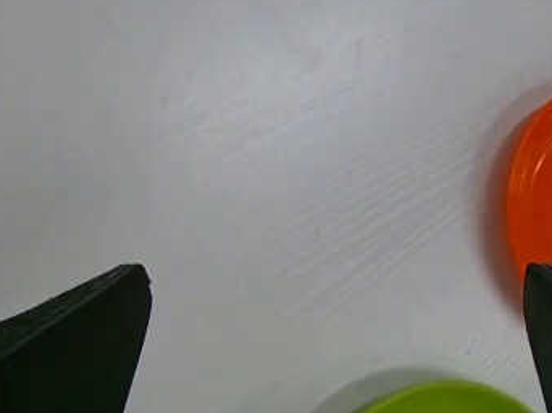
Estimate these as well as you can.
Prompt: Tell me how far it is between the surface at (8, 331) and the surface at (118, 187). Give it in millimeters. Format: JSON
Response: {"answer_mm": 184}

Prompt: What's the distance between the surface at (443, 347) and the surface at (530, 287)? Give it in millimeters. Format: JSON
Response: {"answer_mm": 182}

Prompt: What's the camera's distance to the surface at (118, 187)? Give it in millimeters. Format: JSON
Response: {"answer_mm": 287}

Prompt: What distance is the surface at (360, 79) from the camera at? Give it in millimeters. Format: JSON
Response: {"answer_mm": 316}

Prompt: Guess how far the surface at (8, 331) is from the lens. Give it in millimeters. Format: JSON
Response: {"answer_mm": 108}

